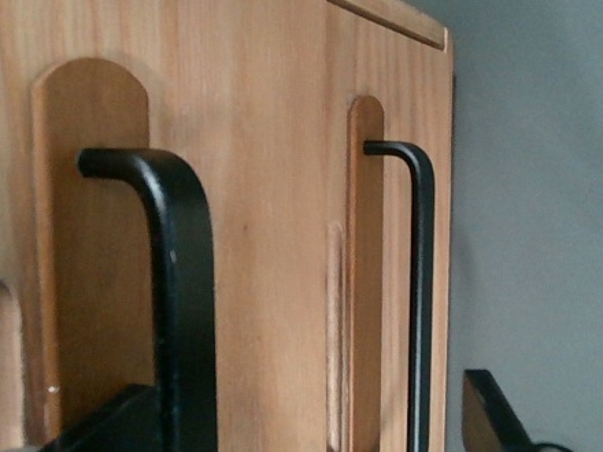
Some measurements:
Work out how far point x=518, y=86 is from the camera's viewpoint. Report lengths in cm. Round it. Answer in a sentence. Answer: In this image, the depth of point x=518, y=86 is roughly 32 centimeters.
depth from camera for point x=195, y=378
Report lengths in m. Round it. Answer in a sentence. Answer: The distance between the lens and point x=195, y=378 is 0.12 meters.
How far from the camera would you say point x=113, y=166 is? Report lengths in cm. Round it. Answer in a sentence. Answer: Point x=113, y=166 appears at a camera distance of 12 centimeters.
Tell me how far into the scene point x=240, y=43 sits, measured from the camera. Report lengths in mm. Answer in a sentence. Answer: Looking through the camera, point x=240, y=43 is about 176 millimeters away.
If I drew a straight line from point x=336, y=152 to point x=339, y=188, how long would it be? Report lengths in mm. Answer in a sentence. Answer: Point x=336, y=152 and point x=339, y=188 are 16 millimeters apart.
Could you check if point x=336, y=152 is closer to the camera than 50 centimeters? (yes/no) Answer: Yes
